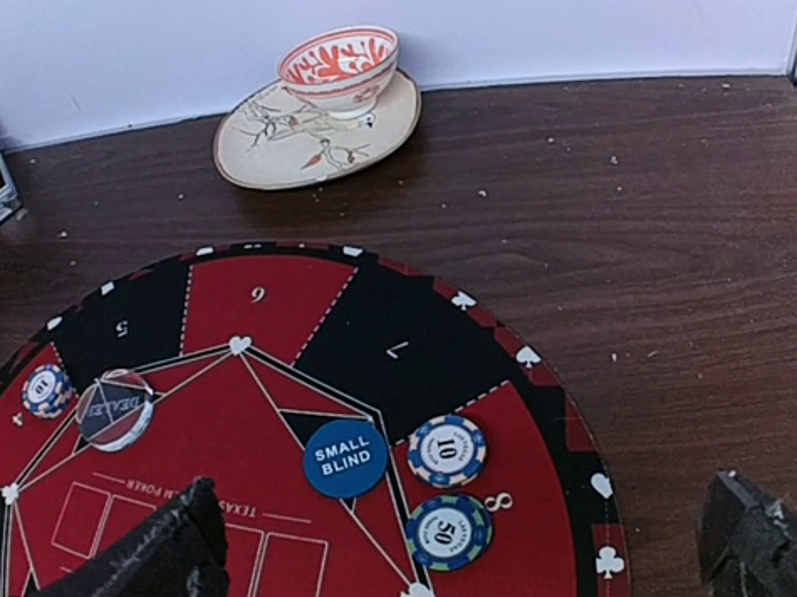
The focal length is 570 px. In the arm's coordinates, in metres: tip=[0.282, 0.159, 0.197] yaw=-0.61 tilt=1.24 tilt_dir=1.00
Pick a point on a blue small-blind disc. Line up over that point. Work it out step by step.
Blue small-blind disc: at (346, 455)
Going straight down, the gripper lands: below the image
Offset right in the image ≈ -0.088 m
Offset up in the image ≈ 0.095 m
Image right, in the arm's axes = (cos(yaw), sin(yaw)) = (cos(-0.61), sin(-0.61)) = (0.820, -0.573)
Image up, in the arm's axes = (-sin(yaw), cos(yaw)) = (0.573, 0.820)
Move = offset right × image right + offset up × image up = -0.088 × (0.820, -0.573) + 0.095 × (0.573, 0.820) = (-0.018, 0.128) m
Goal = tip + move = (0.282, 0.159) + (-0.018, 0.128) = (0.264, 0.287) m
Distance to move = √((-0.018)² + 0.128²) = 0.129 m
Lined up before moving (within 0.02 m)? 0.129 ≥ 0.02, so no
